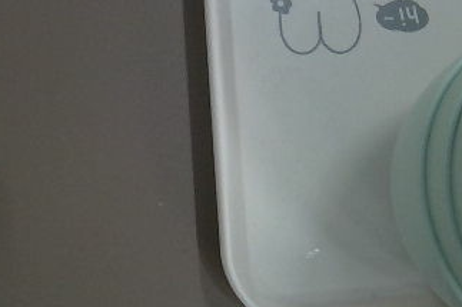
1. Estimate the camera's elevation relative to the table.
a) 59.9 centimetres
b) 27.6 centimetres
b
